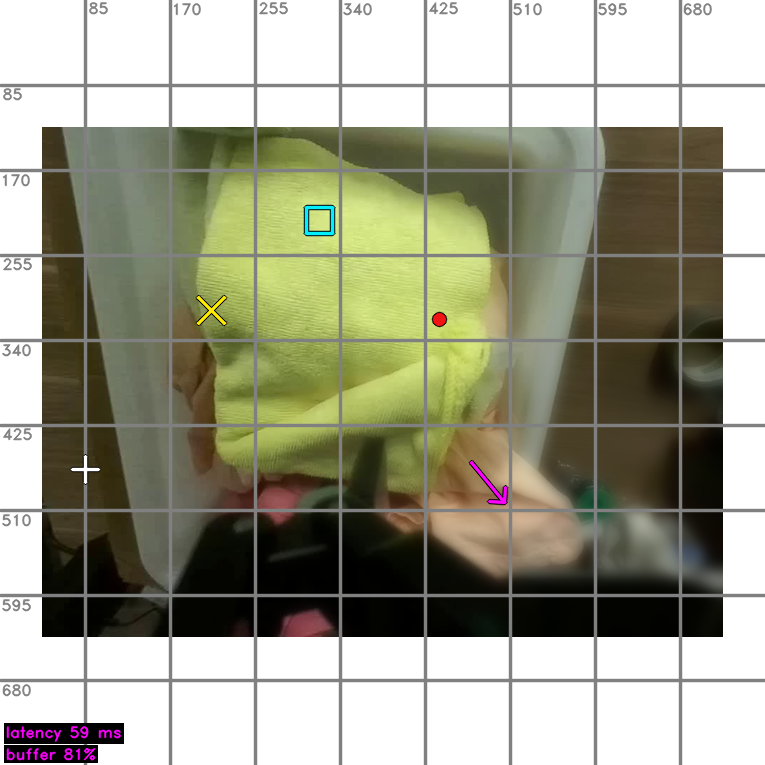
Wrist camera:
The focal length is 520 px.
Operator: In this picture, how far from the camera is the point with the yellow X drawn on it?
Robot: That's 30.8cm.
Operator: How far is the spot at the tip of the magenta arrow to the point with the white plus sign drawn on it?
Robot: It comes to 76.0cm.
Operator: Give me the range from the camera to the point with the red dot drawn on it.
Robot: Estimated at 29.6cm.
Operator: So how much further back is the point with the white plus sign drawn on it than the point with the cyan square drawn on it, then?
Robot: That's about 55.8cm.
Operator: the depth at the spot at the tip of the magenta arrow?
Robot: It's 31.4cm away.
